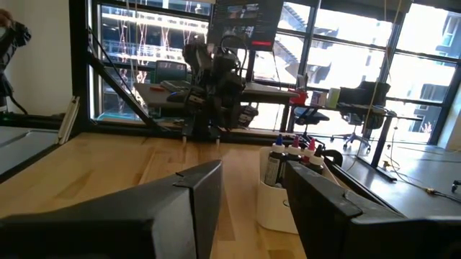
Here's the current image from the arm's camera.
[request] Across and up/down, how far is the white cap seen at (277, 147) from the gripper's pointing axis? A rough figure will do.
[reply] Right: 8 cm; down: 16 cm.
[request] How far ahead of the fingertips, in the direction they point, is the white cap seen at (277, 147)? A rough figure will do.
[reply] 36 cm.
